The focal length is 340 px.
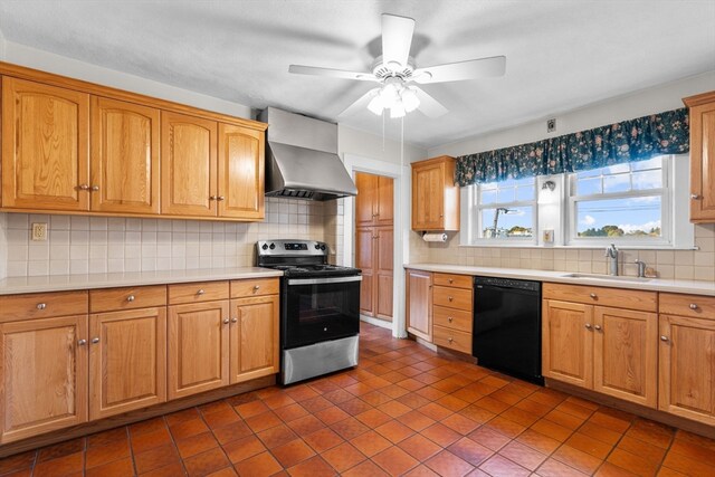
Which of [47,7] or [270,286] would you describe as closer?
[47,7]

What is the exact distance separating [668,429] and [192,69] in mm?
3926

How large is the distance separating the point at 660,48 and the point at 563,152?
1.05m

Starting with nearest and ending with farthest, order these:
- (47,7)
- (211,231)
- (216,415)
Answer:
(47,7)
(216,415)
(211,231)

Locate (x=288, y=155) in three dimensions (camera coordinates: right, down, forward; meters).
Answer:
(-0.60, -0.72, 2.98)

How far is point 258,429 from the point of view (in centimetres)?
210

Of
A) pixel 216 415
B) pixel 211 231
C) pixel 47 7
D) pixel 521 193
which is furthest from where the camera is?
pixel 521 193

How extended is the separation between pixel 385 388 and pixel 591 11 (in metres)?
2.72

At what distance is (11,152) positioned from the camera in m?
1.92

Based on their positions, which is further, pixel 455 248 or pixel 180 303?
pixel 455 248

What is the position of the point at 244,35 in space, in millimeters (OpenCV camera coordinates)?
(-667, -1196, 2010)

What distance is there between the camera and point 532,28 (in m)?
1.91

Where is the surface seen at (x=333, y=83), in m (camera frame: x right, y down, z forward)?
(-0.18, -1.18, 2.60)

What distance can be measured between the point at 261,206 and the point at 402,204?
181 centimetres

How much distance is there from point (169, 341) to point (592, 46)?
323 centimetres

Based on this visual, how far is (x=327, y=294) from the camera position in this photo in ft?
9.48

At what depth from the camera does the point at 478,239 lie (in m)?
3.91

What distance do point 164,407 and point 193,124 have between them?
1989 millimetres

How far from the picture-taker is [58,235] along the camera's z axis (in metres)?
2.29

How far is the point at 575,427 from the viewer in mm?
2150

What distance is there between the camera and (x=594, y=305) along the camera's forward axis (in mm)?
2430

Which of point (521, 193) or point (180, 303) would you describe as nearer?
point (180, 303)

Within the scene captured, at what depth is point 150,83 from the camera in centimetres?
258
